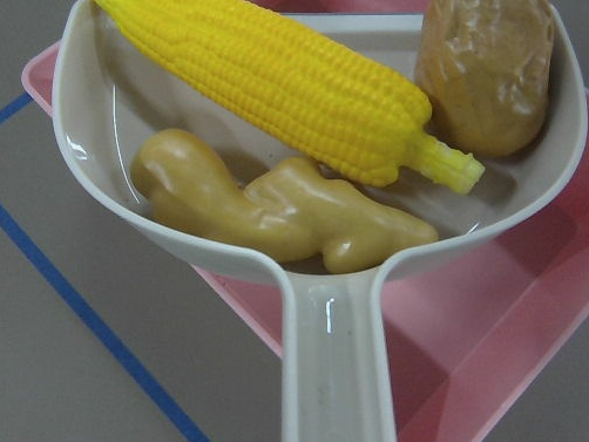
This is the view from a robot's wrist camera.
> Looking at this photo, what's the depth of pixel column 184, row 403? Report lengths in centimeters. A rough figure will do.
36 cm.
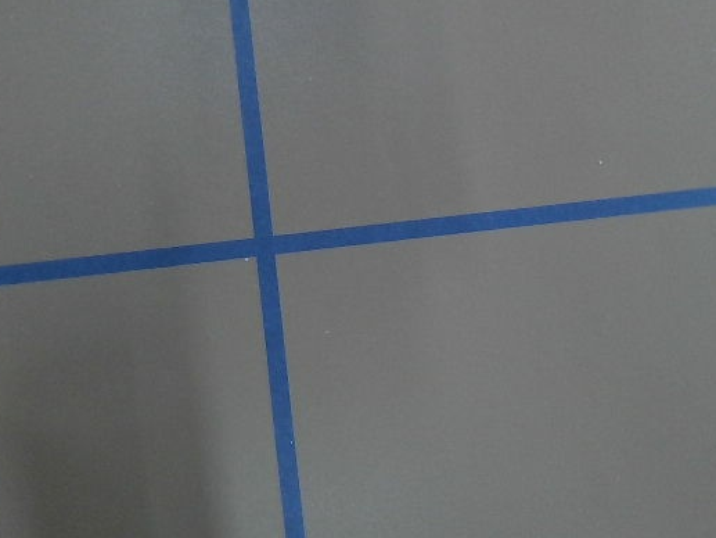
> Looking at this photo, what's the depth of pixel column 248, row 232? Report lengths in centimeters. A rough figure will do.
33 cm.
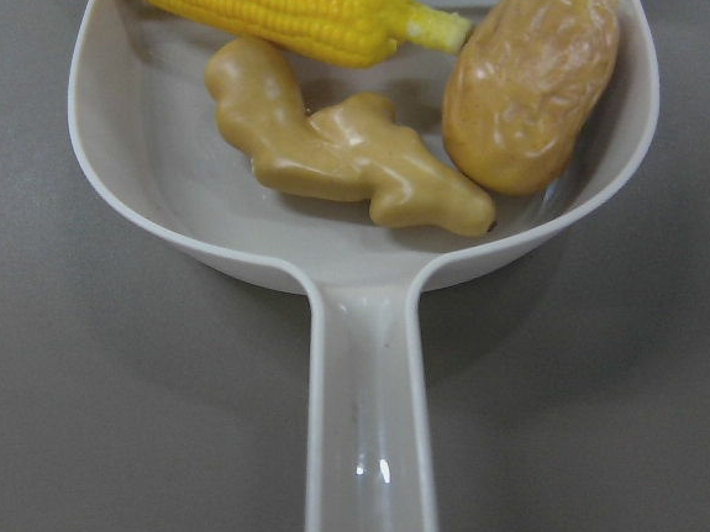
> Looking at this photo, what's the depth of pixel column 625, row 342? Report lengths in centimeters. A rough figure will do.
23 cm.
